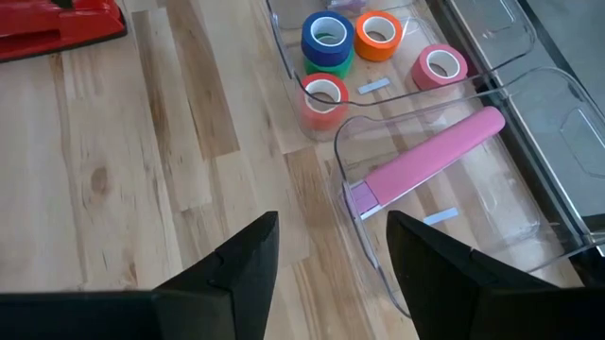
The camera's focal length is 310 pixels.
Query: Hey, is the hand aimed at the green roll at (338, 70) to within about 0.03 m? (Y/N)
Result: N
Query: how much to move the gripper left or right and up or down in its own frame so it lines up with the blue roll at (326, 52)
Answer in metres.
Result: right by 0.01 m; up by 0.06 m
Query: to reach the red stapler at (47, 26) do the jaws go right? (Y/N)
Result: N
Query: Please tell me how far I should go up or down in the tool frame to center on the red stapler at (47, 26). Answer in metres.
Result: up by 0.09 m
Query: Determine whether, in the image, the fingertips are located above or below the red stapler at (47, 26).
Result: below
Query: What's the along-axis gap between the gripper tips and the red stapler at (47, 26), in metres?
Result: 0.28 m
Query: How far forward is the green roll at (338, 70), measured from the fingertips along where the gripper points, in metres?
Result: 0.30 m
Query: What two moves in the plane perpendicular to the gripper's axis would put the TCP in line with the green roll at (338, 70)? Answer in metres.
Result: right by 0.03 m; up by 0.04 m
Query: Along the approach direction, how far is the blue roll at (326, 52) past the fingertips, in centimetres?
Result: 28 cm
